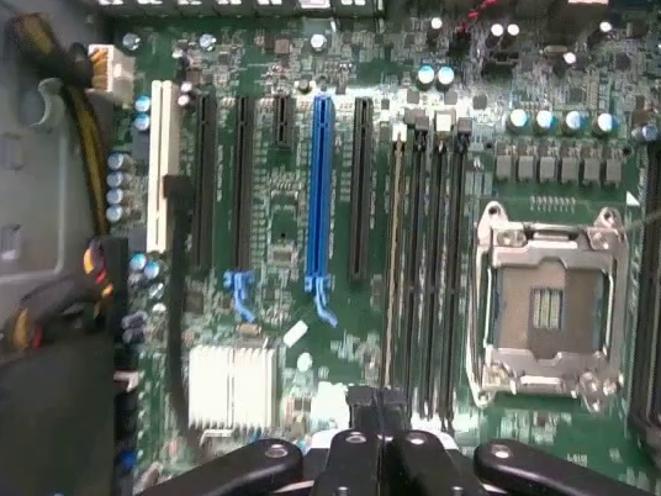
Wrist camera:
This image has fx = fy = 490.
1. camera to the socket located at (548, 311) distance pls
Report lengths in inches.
approx. 9.3 in
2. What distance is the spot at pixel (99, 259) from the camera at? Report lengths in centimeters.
approx. 23.6 cm
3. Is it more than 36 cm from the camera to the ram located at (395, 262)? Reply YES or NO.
NO
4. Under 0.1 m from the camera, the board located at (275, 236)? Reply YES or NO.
NO
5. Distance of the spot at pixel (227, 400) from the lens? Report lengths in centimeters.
approx. 25.1 cm
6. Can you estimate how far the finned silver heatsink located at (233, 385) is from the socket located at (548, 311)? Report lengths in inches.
approx. 6.4 in
